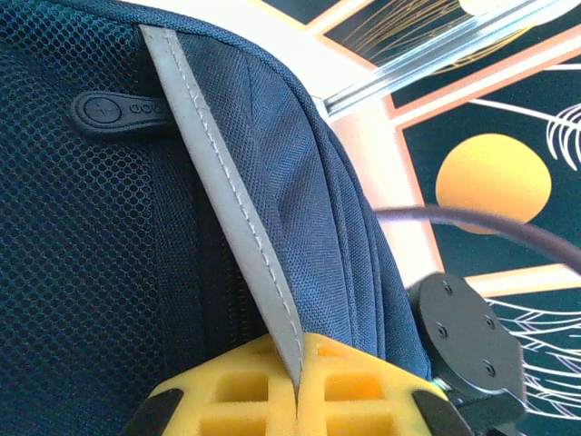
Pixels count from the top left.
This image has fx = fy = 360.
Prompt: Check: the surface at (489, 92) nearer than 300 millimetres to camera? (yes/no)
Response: No.

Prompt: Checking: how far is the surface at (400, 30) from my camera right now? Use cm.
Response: 56.5 centimetres.

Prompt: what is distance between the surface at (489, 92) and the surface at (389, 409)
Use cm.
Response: 69.9 centimetres.

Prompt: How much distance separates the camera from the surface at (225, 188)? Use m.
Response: 0.084 metres.

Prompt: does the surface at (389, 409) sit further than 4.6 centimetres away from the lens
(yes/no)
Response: Yes.

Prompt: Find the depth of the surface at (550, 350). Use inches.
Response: 23.9 inches.

